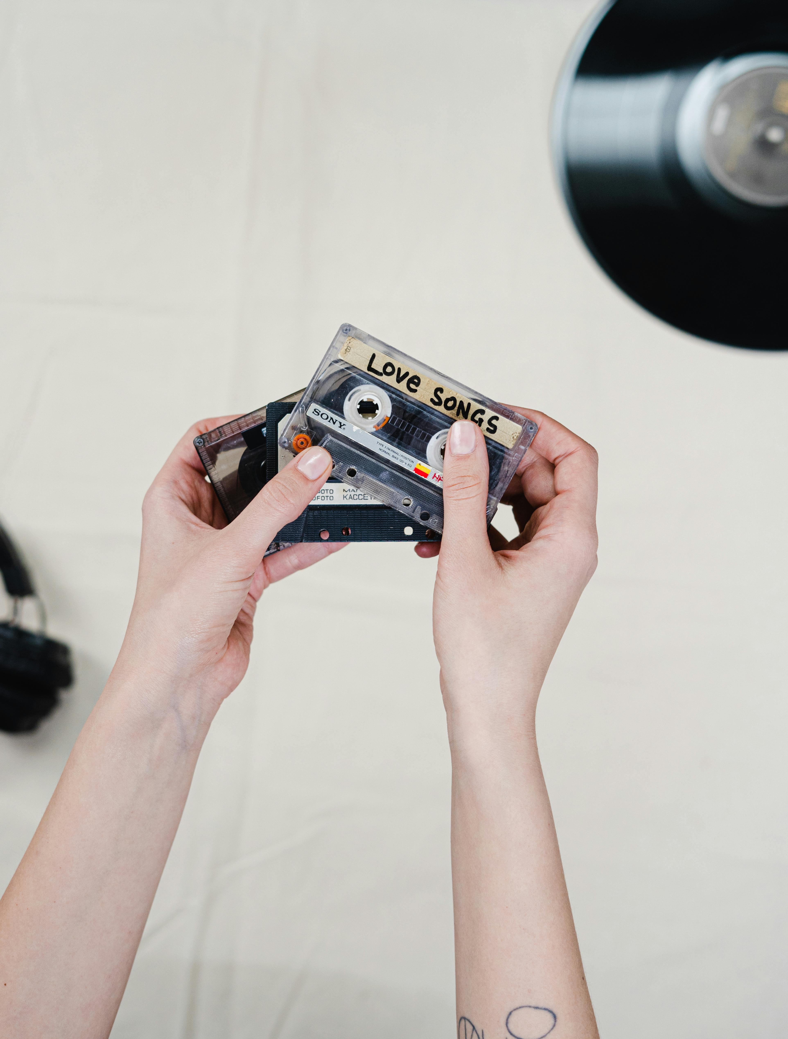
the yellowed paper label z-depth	0.435 m
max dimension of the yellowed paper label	0.090 m
